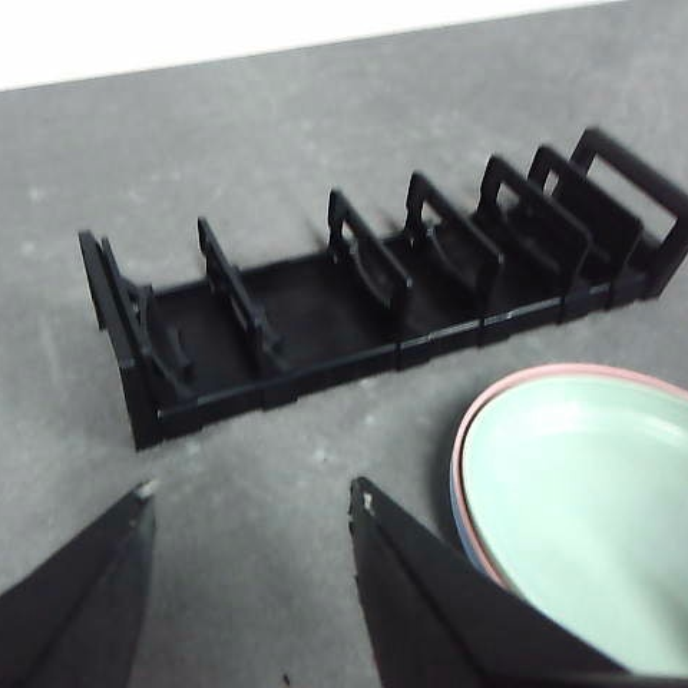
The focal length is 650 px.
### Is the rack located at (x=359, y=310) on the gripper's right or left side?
right

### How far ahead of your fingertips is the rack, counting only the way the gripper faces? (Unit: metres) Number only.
0.336

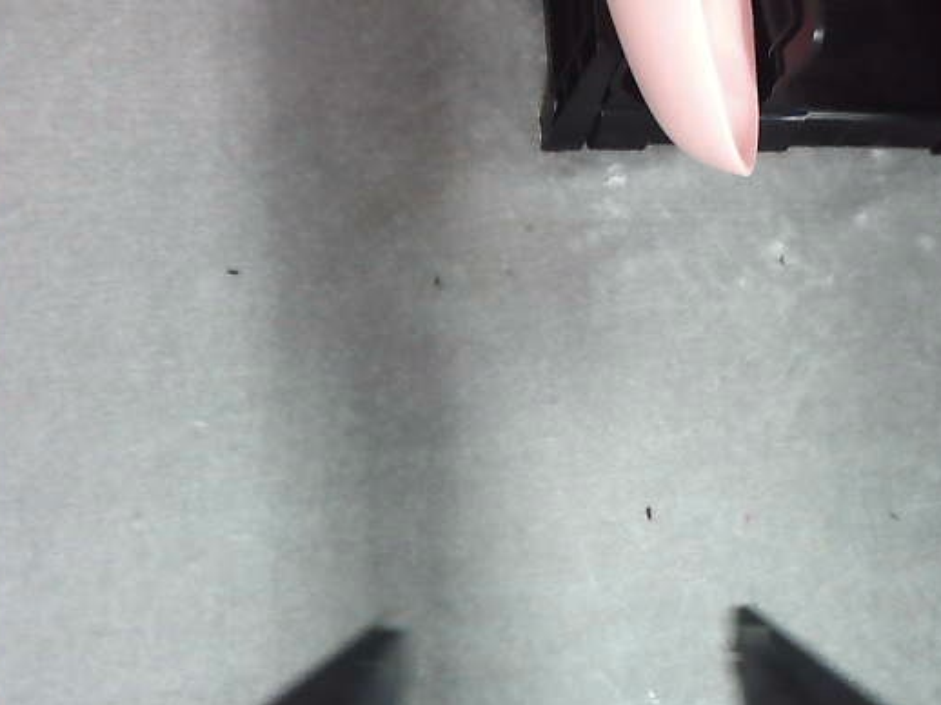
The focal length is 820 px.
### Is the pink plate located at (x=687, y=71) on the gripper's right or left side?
right

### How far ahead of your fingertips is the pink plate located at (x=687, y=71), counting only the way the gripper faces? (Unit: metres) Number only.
0.126

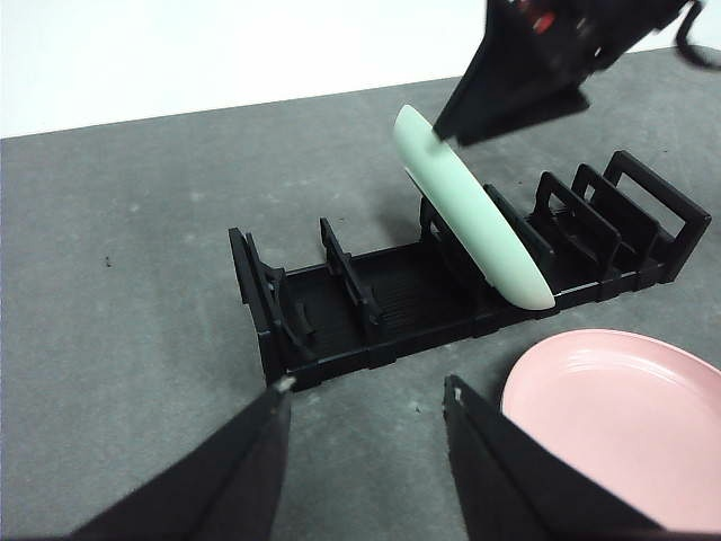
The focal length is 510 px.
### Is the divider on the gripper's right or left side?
right

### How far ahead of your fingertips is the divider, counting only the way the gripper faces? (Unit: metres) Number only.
0.318

